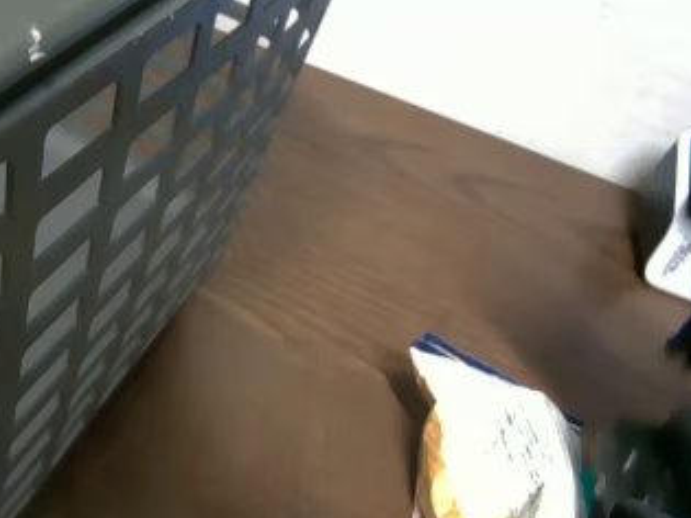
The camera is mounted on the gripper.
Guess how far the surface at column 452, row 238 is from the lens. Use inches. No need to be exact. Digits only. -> 22
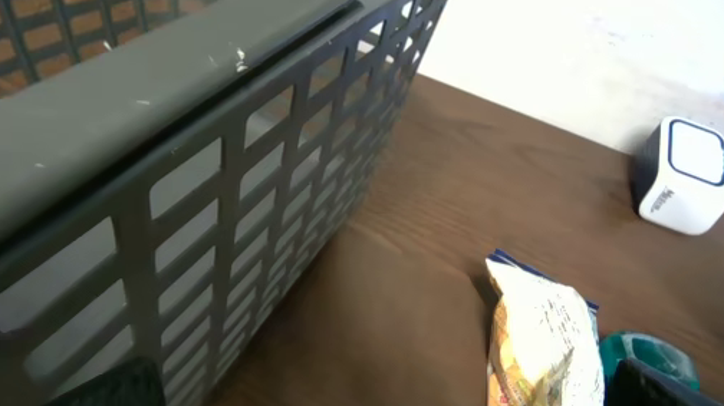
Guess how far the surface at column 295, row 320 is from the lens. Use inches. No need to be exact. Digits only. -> 13
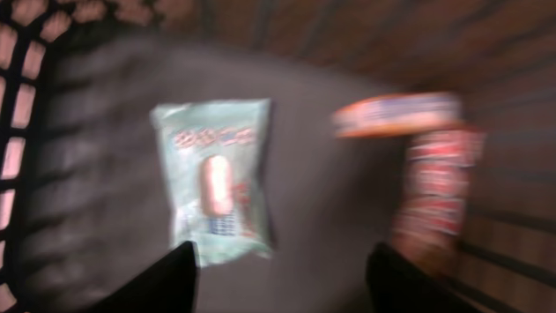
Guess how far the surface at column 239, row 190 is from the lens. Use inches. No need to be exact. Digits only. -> 10
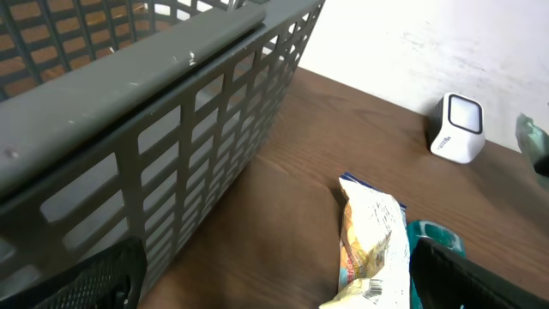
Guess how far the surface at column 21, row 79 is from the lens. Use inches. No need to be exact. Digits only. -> 11
